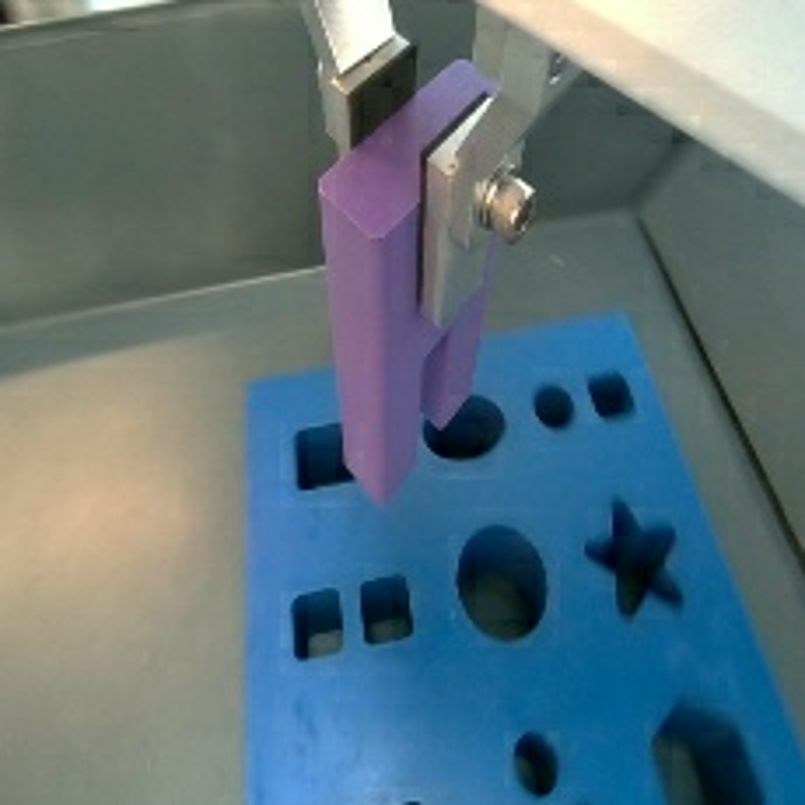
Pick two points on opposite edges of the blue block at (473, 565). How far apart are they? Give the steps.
Physical span ≈ 22.8 cm
Edges: (246, 565), (722, 565)
Apparent span = 722 - 246 = 476 px
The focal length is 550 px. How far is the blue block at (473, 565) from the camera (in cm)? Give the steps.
Distance = focal length * physical span / apparent span = 550 * 22.8 / 476 = 26.3 cm
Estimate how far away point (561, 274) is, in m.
0.410
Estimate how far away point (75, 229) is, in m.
0.383
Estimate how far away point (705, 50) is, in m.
0.062
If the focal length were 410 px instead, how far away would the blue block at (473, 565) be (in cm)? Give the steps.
Distance = focal length * physical span / apparent span = 410 * 22.8 / 476 = 19.6 cm
